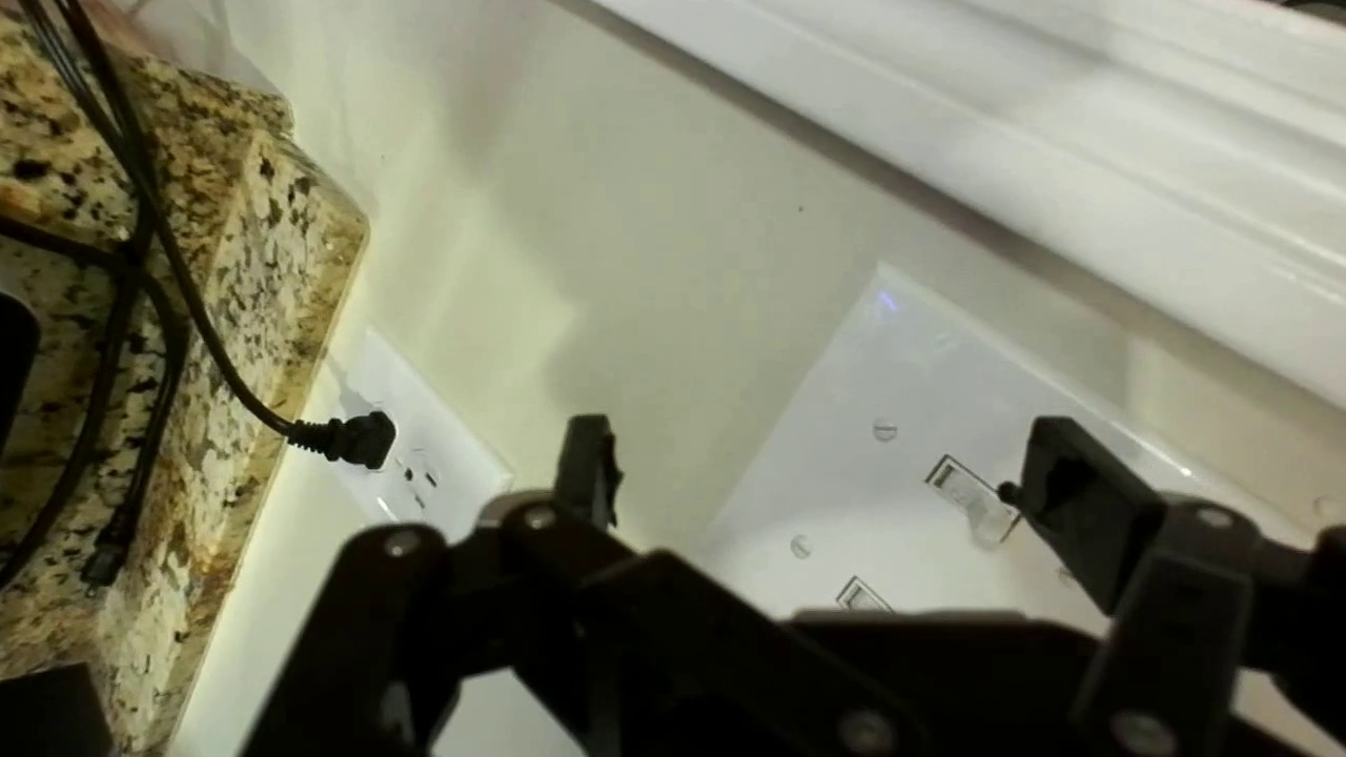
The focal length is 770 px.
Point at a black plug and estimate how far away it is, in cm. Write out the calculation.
Pixel: (352, 440)
Edges: (296, 423), (391, 443)
Size in pixels = sqrt((391 - 296)^2 + (443 - 423)^2) = 97 px
Actual size: about 4.2 cm
Distance from the camera = focal length * actual size / size in pixels = 770 * 4.2 / 97 = 33.3 cm
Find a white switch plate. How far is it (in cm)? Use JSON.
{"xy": [442, 476], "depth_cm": 34.5}
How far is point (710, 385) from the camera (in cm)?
26.4
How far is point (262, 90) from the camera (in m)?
0.457
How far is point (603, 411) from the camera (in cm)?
29.2
